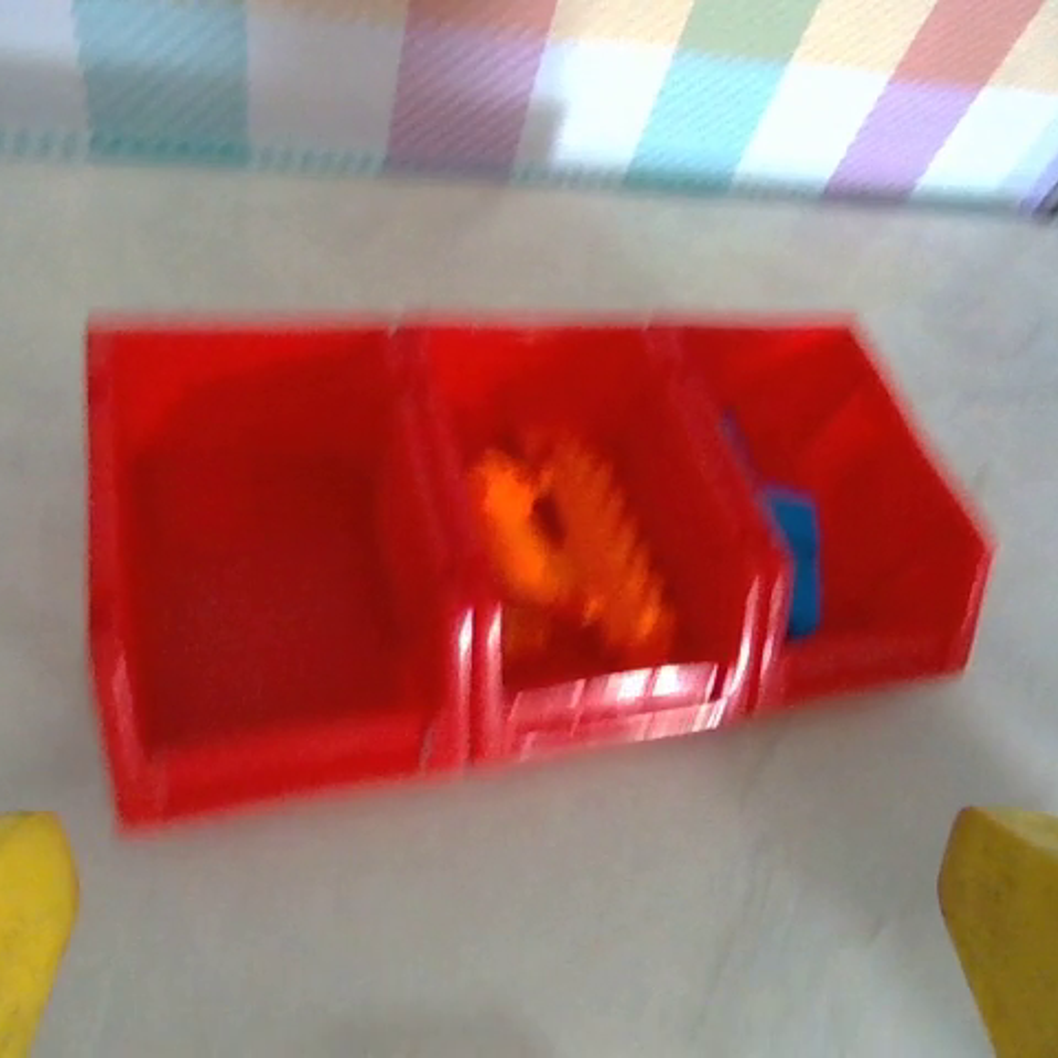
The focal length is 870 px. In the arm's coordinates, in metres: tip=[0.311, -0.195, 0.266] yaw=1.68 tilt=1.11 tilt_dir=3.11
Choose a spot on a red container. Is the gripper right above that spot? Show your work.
Red container: at (904, 556)
Going straight down, the gripper lands: below the picture
Gap right in the picture ≈ 0.252 m
Gap up in the picture ≈ 0.207 m
Picture right, in the arm's axes = (cos(yaw), sin(yaw)) = (cos(1.68), sin(1.68)) = (-0.109, 0.994)
Picture up, in the arm's axes = (-sin(yaw), cos(yaw)) = (-0.994, -0.109)
Move = gap right × picture right + gap up × picture up = 0.252 × (-0.109, 0.994) + 0.207 × (-0.994, -0.109) = (-0.233, 0.228) m
Goal = tip + move = (0.311, -0.195) + (-0.233, 0.228) = (0.078, 0.033) m
Length of the move = √((-0.233)² + 0.228²) = 0.326 m
Lined up (within 0.02 m)? 0.326 ≥ 0.02, so no
